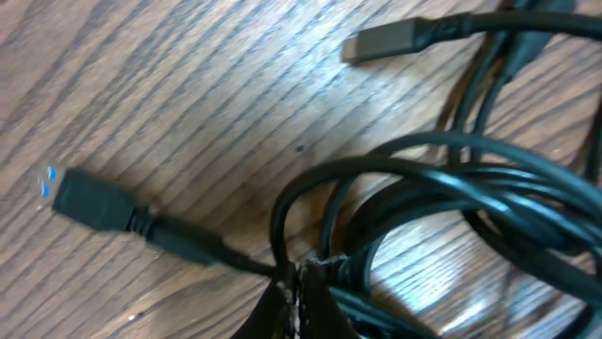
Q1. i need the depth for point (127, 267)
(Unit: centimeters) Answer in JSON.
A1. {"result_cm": 12.6}

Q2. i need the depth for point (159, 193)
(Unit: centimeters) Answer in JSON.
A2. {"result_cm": 12.2}

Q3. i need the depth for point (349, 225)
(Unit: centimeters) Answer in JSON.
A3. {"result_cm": 12.0}

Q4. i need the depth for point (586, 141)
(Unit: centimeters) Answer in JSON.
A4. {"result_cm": 11.9}

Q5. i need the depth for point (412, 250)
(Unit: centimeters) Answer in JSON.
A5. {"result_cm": 12.5}

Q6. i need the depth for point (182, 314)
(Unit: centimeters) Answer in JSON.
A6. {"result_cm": 12.8}

